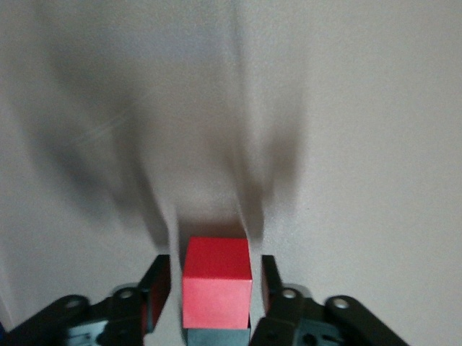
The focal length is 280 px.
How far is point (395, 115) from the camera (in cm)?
13.9
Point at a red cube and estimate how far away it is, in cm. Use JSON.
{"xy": [217, 285], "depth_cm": 12.7}
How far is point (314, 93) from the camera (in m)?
0.134
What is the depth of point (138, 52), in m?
0.125
